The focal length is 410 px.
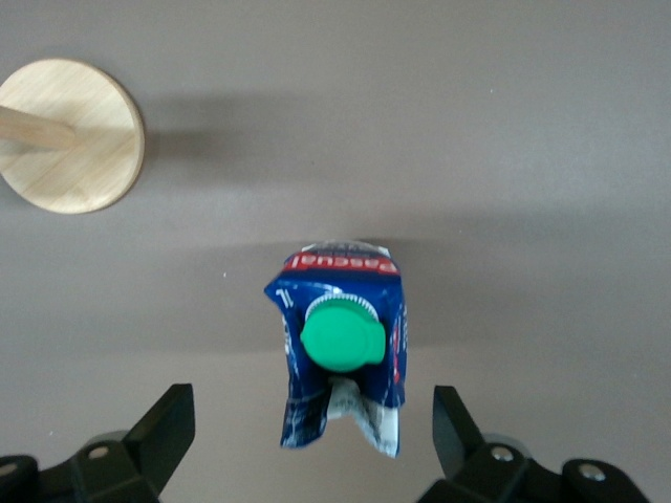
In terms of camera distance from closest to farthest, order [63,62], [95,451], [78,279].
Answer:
[95,451]
[63,62]
[78,279]

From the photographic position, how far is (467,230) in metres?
0.355

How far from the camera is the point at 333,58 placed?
33.4cm

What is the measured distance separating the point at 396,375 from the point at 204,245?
0.771ft

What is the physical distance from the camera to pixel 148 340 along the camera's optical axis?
0.367 metres

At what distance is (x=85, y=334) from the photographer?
1.201ft

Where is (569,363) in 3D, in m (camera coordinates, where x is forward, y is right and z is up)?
(0.372, 0.213, -0.099)

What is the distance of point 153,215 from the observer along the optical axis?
0.351 m

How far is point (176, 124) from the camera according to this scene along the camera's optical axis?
0.341m

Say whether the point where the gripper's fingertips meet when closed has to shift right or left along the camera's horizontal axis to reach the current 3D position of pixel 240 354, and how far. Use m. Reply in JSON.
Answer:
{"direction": "left", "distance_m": 0.079}

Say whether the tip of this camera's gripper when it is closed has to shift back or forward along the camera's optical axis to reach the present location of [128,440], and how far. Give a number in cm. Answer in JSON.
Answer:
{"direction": "back", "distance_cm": 4.8}

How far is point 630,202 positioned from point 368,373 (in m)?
0.315

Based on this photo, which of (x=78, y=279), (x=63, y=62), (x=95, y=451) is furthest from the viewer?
(x=78, y=279)

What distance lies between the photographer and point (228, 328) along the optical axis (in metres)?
0.366

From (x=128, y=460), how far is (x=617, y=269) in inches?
15.71

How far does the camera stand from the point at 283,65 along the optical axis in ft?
1.098

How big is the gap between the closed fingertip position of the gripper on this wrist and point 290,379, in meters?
0.017

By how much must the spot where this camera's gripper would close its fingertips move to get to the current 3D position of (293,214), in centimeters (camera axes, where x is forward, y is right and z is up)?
(18.8, -2.9, 9.8)

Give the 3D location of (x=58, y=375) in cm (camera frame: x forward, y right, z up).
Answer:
(37.1, -25.9, -11.0)

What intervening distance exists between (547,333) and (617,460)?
14.8 centimetres

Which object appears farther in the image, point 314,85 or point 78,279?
point 78,279

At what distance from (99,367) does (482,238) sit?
1.202ft

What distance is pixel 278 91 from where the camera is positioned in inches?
13.29

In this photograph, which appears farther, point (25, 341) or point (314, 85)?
point (25, 341)

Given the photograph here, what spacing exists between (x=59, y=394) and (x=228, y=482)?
17.8cm

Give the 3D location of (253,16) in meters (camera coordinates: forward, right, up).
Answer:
(0.329, -0.070, 0.196)
